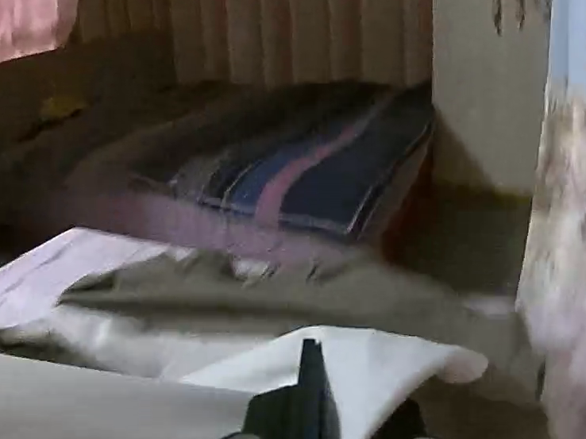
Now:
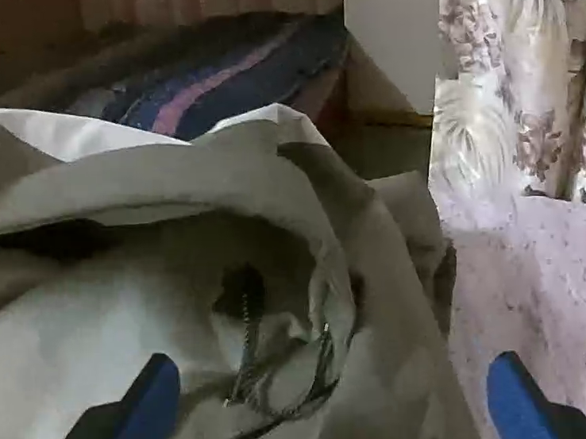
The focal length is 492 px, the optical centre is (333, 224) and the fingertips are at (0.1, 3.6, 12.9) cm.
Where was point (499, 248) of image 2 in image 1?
[569, 356]
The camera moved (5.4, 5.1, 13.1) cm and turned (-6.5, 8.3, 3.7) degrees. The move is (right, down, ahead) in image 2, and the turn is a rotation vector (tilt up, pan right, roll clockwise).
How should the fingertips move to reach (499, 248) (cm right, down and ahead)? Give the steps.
Same point in image 1: (569, 356)
Lens distortion: too large to triangulate
Depth ≈ 33.8 cm
Right of the camera ≈ 11.9 cm
Down from the camera ≈ 1.7 cm
Offset = (right, down, depth) - fingertips = (11.9, 1.7, 33.8) - (0.1, 3.6, 12.9) = (11.8, -1.9, 20.9) cm
Between the fingers? no
